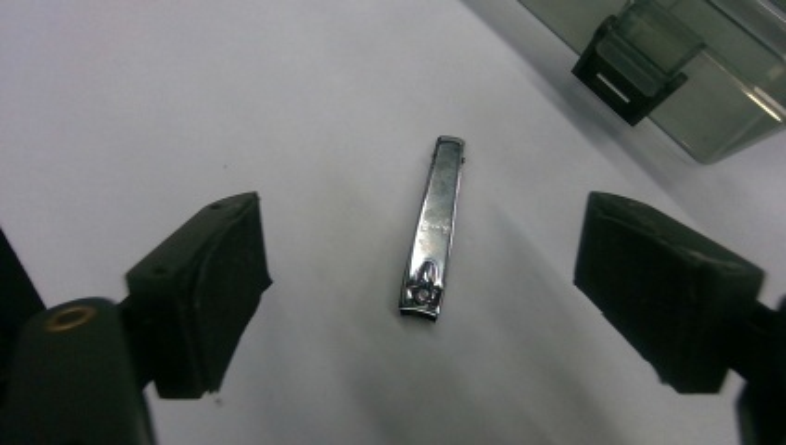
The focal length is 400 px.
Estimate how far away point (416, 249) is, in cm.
11.7
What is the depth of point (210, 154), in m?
0.133
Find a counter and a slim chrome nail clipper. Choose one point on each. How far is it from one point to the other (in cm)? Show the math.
Counter: pixel (186, 102), depth ≈ 13.8 cm
Slim chrome nail clipper: pixel (431, 230), depth ≈ 11.9 cm
Difference in the image plane ≈ 9.3 cm
Depth difference = 13.8 − 11.9 = 1.9 cm
Distance = √(difference in the image plane² + depth difference²) = √(9.3² + 1.9²) = 9.5 cm
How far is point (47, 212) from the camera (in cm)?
13.1
